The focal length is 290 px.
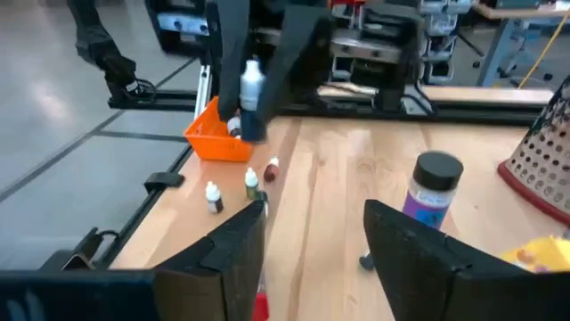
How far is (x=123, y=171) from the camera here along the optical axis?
6.223 ft

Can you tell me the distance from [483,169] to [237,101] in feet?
1.493

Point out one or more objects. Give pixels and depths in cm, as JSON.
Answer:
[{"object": "dark-lidded jar", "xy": [435, 182], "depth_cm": 29.0}]

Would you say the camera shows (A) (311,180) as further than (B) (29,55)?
No

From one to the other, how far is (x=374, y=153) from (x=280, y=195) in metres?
0.191

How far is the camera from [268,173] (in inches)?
17.75

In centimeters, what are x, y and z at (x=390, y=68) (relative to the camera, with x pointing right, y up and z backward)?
(7.3, 6.6, -20.1)

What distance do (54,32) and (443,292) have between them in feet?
21.484

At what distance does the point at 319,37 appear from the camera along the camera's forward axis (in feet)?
0.578

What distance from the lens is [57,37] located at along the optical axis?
4.607 meters

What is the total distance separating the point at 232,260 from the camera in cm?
6.4

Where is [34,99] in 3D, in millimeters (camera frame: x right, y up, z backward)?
(-2558, 635, -2890)

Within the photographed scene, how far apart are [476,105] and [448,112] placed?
6.8 cm

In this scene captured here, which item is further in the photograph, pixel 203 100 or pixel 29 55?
pixel 29 55

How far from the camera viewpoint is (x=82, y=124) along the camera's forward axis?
8.080 feet

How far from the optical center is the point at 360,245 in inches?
13.97

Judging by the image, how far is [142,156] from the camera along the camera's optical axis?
203.0cm

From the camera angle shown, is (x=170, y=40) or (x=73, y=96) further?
(x=73, y=96)
